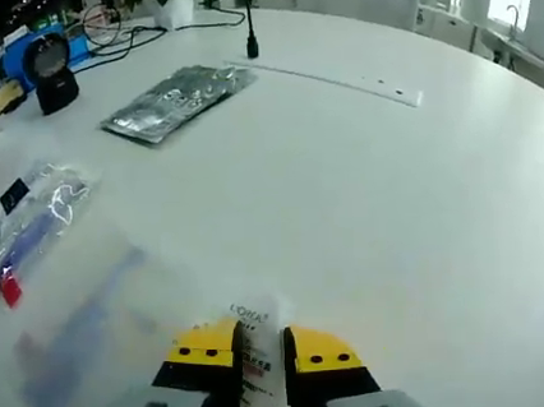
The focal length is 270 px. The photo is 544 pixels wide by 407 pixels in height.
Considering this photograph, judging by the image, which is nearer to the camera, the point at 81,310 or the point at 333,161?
the point at 81,310

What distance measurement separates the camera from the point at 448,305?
0.124m

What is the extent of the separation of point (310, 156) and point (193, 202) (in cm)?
9.8

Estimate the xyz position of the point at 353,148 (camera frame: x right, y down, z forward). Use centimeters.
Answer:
(6.9, -4.6, 21.9)

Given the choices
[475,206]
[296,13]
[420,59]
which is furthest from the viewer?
[296,13]

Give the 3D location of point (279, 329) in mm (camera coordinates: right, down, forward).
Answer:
(3, 61, 120)

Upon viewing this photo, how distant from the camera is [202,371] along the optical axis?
6.8 cm

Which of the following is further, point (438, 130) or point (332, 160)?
point (438, 130)

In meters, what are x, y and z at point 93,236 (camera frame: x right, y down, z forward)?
(-0.128, 0.025, 0.164)

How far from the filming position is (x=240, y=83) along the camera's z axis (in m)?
0.309

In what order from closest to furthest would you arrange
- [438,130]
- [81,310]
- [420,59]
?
[81,310], [438,130], [420,59]

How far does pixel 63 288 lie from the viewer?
0.134m

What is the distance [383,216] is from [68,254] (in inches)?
8.84

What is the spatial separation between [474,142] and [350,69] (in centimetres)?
20.6

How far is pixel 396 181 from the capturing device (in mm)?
192

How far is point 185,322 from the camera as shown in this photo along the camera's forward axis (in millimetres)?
126

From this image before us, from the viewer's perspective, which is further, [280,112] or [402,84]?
[402,84]

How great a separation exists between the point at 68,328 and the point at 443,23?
9.638 ft

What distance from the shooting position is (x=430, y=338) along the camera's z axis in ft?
0.372

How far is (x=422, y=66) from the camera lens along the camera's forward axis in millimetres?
384

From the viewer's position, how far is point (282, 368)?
0.106m

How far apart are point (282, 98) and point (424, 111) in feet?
0.553

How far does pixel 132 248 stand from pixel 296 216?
0.110 meters
